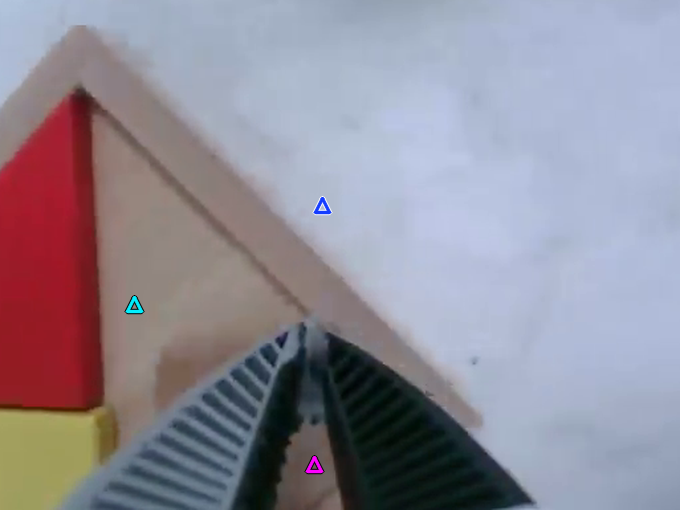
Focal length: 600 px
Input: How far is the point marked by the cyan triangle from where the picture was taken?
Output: 13.5 cm
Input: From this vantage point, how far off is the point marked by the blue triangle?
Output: 13.1 cm
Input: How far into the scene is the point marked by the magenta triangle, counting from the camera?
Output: 13.6 cm
